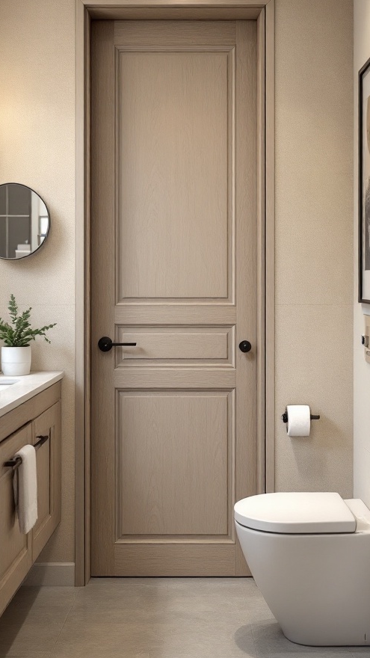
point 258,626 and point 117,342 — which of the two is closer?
point 258,626

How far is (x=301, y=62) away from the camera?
291 cm

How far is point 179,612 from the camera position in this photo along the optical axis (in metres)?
2.75

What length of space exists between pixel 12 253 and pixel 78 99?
2.25ft

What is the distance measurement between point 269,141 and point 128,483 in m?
1.55

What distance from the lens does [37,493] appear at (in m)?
2.55

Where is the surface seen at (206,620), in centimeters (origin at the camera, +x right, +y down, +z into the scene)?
(8, 107, 267)

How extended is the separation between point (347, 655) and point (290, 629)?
7.8 inches

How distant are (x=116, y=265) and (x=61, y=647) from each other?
4.87ft

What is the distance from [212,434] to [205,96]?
1.44 m

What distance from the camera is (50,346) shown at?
2.98 m

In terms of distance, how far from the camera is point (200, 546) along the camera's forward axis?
3.12 meters

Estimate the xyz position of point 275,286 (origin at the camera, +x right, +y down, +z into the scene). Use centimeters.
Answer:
(37, -18, 297)

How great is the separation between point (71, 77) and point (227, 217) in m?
0.86

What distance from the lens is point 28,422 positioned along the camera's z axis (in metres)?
2.44

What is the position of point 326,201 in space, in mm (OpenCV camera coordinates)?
(580, -523, 2946)

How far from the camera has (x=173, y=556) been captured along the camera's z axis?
123 inches

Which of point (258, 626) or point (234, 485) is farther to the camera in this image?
point (234, 485)

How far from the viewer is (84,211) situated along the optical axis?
2.95 metres

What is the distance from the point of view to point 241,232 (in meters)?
3.06
